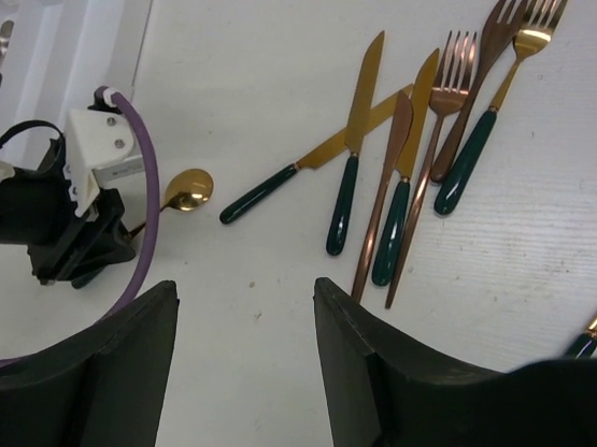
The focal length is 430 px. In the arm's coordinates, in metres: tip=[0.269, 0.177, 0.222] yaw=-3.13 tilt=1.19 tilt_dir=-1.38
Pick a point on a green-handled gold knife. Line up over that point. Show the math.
Green-handled gold knife: at (391, 241)
Going straight down, the gripper lands at: (358, 324)
Gap right in the picture ≈ 0.030 m
Gap up in the picture ≈ 0.060 m
Picture right, in the arm's axes = (cos(yaw), sin(yaw)) = (cos(-3.13), sin(-3.13)) = (-1.000, -0.012)
Picture up, in the arm's axes = (-sin(yaw), cos(yaw)) = (0.012, -1.000)
Move = gap right × picture right + gap up × picture up = 0.030 × (-1.000, -0.012) + 0.060 × (0.012, -1.000) = (-0.029, -0.060) m
New position = tip + move = (0.269, 0.177) + (-0.029, -0.060) = (0.240, 0.117) m
Length of the move = √((-0.029)² + (-0.060)²) = 0.067 m
Lined up before moving (within 0.02 m)? 0.067 ≥ 0.02, so no
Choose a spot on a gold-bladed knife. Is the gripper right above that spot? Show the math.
Gold-bladed knife: at (333, 146)
Going straight down, the gripper lands at: (358, 324)
Gap right in the picture ≈ -0.008 m
Gap up in the picture ≈ 0.146 m
Picture right, in the arm's axes = (cos(yaw), sin(yaw)) = (cos(-3.13), sin(-3.13)) = (-1.000, -0.012)
Picture up, in the arm's axes = (-sin(yaw), cos(yaw)) = (0.012, -1.000)
Move = gap right × picture right + gap up × picture up = -0.008 × (-1.000, -0.012) + 0.146 × (0.012, -1.000) = (0.010, -0.146) m
New position = tip + move = (0.269, 0.177) + (0.010, -0.146) = (0.279, 0.031) m
Length of the move = √(0.010² + (-0.146)²) = 0.146 m
Lined up (within 0.02 m)? 0.146 ≥ 0.02, so no
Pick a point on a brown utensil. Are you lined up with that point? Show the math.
Brown utensil: at (502, 25)
Going straight down, the gripper lands at: (358, 324)
Gap right in the picture ≈ 0.129 m
Gap up in the picture ≈ 0.219 m
Picture right, in the arm's axes = (cos(yaw), sin(yaw)) = (cos(-3.13), sin(-3.13)) = (-1.000, -0.012)
Picture up, in the arm's axes = (-sin(yaw), cos(yaw)) = (0.012, -1.000)
Move = gap right × picture right + gap up × picture up = 0.129 × (-1.000, -0.012) + 0.219 × (0.012, -1.000) = (-0.126, -0.221) m
New position = tip + move = (0.269, 0.177) + (-0.126, -0.221) = (0.143, -0.044) m
Length of the move = √((-0.126)² + (-0.221)²) = 0.254 m
Lined up (within 0.02 m)? 0.254 ≥ 0.02, so no
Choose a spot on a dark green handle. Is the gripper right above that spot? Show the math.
Dark green handle: at (450, 192)
Going straight down, the gripper lands at: (358, 324)
Gap right in the picture ≈ 0.075 m
Gap up in the picture ≈ 0.090 m
Picture right, in the arm's axes = (cos(yaw), sin(yaw)) = (cos(-3.13), sin(-3.13)) = (-1.000, -0.012)
Picture up, in the arm's axes = (-sin(yaw), cos(yaw)) = (0.012, -1.000)
Move = gap right × picture right + gap up × picture up = 0.075 × (-1.000, -0.012) + 0.090 × (0.012, -1.000) = (-0.074, -0.091) m
New position = tip + move = (0.269, 0.177) + (-0.074, -0.091) = (0.195, 0.086) m
Length of the move = √((-0.074)² + (-0.091)²) = 0.117 m
Lined up (within 0.02 m)? 0.117 ≥ 0.02, so no
